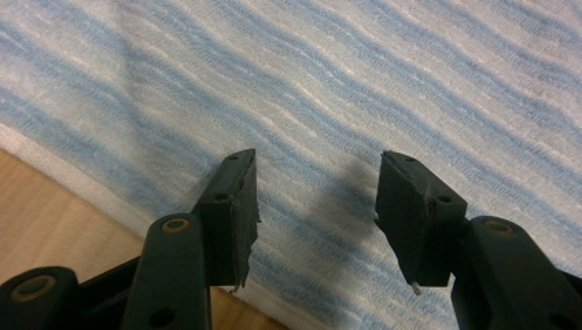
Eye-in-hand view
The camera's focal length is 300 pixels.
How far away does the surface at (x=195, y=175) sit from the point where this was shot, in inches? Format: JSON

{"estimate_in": 5}

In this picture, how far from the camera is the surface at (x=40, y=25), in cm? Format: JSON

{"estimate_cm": 14}

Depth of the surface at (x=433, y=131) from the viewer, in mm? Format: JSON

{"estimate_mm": 141}

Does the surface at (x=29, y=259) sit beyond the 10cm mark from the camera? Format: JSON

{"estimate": true}

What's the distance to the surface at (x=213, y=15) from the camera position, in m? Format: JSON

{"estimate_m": 0.14}

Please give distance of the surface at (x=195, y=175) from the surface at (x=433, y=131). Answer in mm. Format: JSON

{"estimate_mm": 113}

